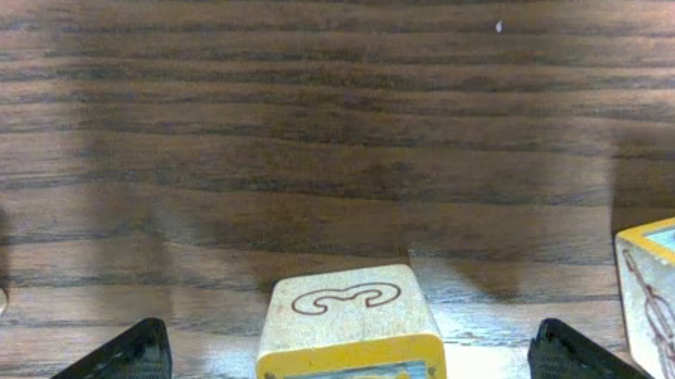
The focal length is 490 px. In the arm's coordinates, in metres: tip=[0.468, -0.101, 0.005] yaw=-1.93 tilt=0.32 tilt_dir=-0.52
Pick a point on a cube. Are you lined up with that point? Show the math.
Cube: at (351, 360)
Where the gripper would land: (342, 348)
Gap right in the picture ≈ 0.000 m
Gap up in the picture ≈ 0.009 m (measured in the arm's xy plane; from this camera angle, the point appears below the landing spot)
Picture right, in the arm's axes = (cos(yaw), sin(yaw)) = (cos(-1.93), sin(-1.93)) = (-0.352, -0.936)
Picture up, in the arm's axes = (-sin(yaw), cos(yaw)) = (0.936, -0.352)
Move = gap right · picture right + gap up · picture up = 0.000 · (-0.352, -0.936) + 0.009 · (0.936, -0.352) = (0.008, -0.003) m
New position = tip + move = (0.468, -0.101) + (0.008, -0.003) = (0.476, -0.104) m
Distance to move = √(0.008² + (-0.003)²) = 0.009 m
Lined up (within 0.02 m)? 0.009 < 0.02, so yes
